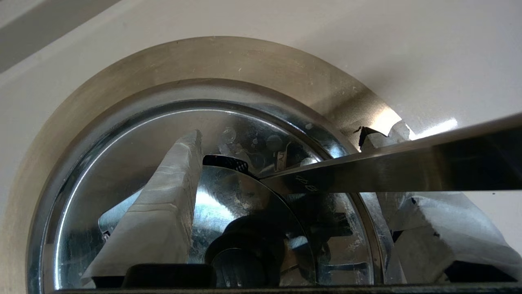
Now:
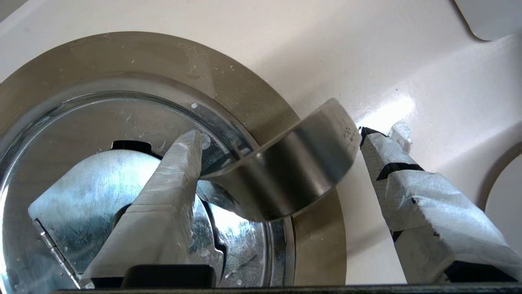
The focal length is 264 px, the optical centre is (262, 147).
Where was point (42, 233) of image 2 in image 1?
hidden
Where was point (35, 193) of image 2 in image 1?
[109, 202]
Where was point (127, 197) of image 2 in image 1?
[216, 219]
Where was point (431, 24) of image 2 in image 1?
out of view
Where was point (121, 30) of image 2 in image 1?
[231, 34]
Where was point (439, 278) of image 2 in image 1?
on the gripper
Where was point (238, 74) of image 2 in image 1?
[361, 97]
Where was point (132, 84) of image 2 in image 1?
[237, 94]
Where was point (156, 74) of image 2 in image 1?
[266, 87]
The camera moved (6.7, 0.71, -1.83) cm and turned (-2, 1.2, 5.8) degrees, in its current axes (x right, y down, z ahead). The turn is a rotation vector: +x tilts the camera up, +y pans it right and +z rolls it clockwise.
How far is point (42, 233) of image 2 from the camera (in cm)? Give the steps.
Match in image 1: hidden, so can't triangulate
Depth ≈ 19.7 cm
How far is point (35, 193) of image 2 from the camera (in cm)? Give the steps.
Match in image 1: (109, 202)
Lens distortion: small
With the camera's turn undone = (109, 202) rotated by (2, -1.2, -5.8) degrees = (109, 209)
Shift in x = 109 - 35 = 74 px
Pixels from centre = 109 - 262 = -153 px
Depth = (focal length × move right - pixels from centre × move ahead) / shift = (264 × 6.7 - (-153) × (-1.83)) / 74 = (1768.8 - 279.99) / 74 = 1488.81 / 74 = 20.1 cm
